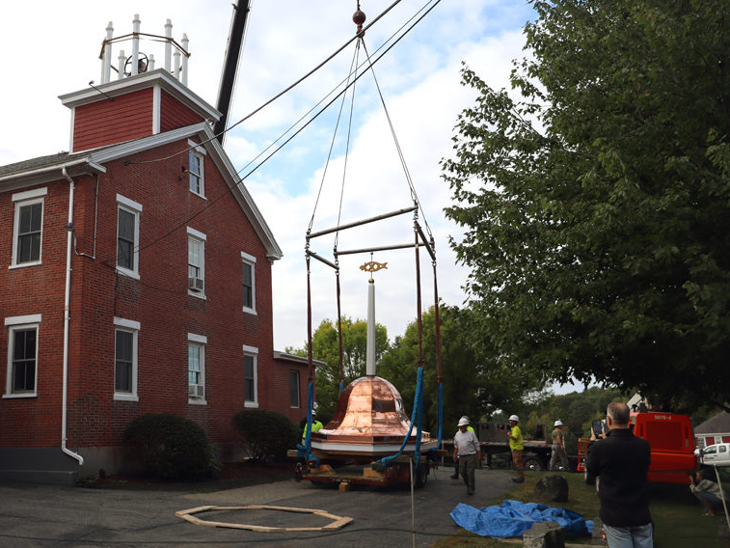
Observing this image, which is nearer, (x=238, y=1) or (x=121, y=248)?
(x=121, y=248)

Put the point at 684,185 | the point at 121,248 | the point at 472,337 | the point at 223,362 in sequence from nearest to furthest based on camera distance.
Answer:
the point at 684,185, the point at 472,337, the point at 121,248, the point at 223,362

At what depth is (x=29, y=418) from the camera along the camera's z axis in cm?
1658

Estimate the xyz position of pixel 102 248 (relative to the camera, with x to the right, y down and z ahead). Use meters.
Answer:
(-6.85, -0.67, 17.68)

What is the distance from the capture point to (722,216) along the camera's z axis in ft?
37.1

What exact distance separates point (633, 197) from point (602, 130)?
5.94 ft

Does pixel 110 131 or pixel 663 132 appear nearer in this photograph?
pixel 663 132

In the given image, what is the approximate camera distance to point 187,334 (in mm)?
20926

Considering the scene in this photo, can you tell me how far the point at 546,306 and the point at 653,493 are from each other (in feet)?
13.5

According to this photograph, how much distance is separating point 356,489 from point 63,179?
10847 millimetres

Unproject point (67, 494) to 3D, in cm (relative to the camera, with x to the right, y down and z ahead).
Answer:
(-608, 451, 1385)

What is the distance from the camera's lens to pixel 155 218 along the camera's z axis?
20.1 meters

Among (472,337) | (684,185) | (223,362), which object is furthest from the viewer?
(223,362)

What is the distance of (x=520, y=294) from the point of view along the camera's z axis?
13.4 metres

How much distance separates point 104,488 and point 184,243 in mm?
8430

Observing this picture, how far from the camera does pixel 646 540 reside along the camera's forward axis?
5.62 meters

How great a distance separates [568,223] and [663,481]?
5.25 metres

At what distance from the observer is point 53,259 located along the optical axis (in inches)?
678

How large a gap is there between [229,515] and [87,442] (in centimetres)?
655

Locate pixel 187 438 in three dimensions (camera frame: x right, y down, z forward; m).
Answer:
(-4.42, 4.10, 16.87)

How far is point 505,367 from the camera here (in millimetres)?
14743

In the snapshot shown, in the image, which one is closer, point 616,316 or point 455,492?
point 616,316

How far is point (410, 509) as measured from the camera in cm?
1241
